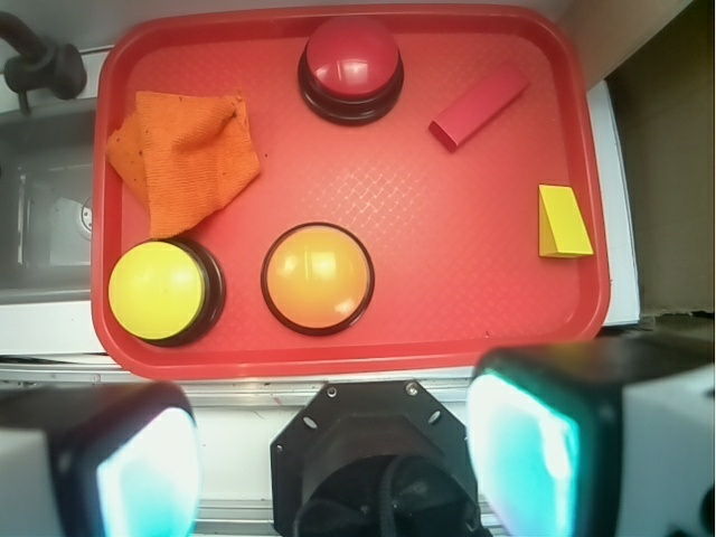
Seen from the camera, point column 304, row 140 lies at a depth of 325 millimeters.
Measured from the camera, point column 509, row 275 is 314 millimeters away.
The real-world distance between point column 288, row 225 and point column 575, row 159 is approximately 259 millimeters.
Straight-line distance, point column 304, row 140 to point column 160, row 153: 120 millimeters.
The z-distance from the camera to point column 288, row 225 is 318 millimeters.
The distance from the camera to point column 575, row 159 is 312 millimeters.
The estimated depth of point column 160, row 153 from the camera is 287 millimeters.
